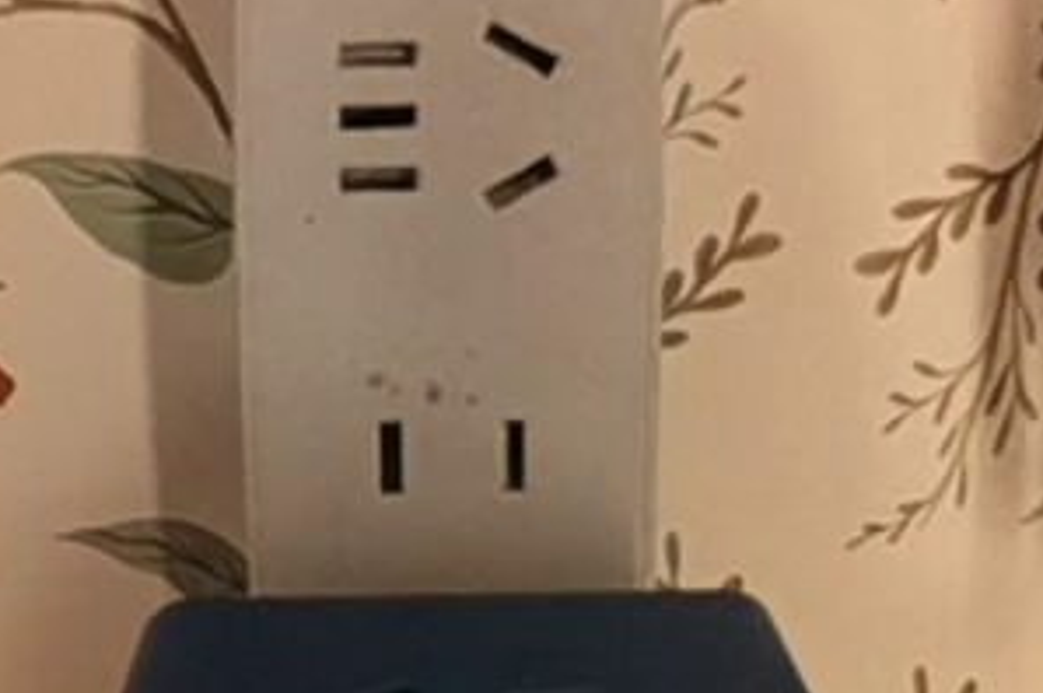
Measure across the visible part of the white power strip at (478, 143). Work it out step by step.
Real size ≈ 4.3 cm
Edge pixels: (236, 143), (659, 143)
Size in the image = 659 - 236 = 423 px
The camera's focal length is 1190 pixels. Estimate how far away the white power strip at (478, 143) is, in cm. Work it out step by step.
Distance = focal length × real size / size in the image = 1190 × 4.3 / 423 = 12.1 cm
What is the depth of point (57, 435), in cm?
14.8
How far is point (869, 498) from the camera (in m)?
0.16
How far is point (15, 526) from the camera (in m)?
0.15
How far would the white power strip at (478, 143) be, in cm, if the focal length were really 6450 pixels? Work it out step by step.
Distance = focal length × real size / size in the image = 6450 × 4.3 / 423 = 65.6 cm
